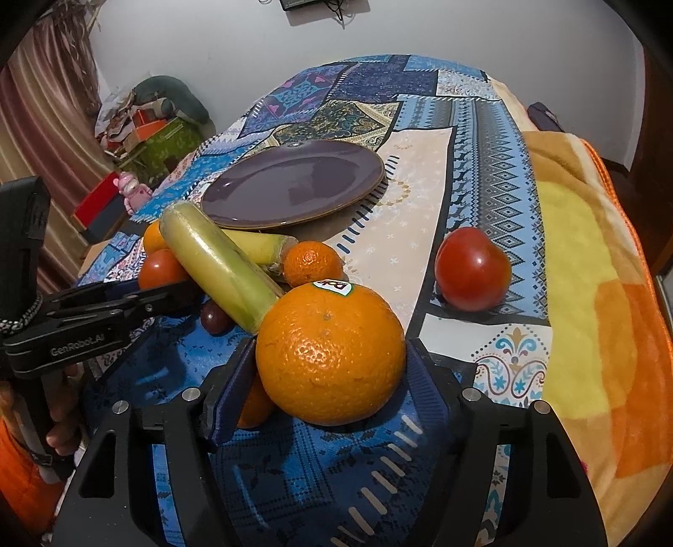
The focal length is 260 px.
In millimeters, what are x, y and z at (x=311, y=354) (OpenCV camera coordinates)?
(-6, 26, 89)

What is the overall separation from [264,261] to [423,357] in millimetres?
116

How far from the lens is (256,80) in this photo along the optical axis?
44.32 inches

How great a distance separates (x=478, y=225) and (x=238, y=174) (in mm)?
271

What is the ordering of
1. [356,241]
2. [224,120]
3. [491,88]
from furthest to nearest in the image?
[224,120] → [491,88] → [356,241]

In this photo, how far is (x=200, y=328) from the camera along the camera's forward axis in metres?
0.163

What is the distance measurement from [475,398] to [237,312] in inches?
5.06

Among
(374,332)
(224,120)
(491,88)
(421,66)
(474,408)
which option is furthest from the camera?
(224,120)

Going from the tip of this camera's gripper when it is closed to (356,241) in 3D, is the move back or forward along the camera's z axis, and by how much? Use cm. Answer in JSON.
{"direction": "forward", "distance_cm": 6.6}

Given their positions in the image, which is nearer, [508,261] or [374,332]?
[374,332]

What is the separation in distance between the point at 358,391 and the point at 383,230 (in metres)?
0.138

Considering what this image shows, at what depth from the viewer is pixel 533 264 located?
0.137m

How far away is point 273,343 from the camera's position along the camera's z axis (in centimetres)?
9.6

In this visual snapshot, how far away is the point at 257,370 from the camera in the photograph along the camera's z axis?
0.107 metres

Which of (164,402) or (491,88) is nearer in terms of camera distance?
(164,402)

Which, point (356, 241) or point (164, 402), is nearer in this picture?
point (164, 402)

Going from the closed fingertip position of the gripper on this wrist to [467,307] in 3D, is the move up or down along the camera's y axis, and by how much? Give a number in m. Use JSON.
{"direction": "up", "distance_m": 0.021}

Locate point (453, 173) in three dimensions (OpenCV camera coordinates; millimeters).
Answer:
(117, -99, 212)

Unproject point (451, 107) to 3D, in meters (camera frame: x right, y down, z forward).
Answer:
(0.198, -0.278, 0.319)

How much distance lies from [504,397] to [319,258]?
0.132 metres

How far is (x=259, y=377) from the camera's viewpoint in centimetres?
11.1

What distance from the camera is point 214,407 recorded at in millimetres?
68

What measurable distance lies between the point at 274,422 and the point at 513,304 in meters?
0.152

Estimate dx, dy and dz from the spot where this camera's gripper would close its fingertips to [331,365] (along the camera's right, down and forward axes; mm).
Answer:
(0, -6, -42)

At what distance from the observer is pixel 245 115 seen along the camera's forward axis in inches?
20.00

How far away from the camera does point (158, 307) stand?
0.138m

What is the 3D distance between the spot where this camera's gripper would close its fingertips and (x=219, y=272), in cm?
7.8
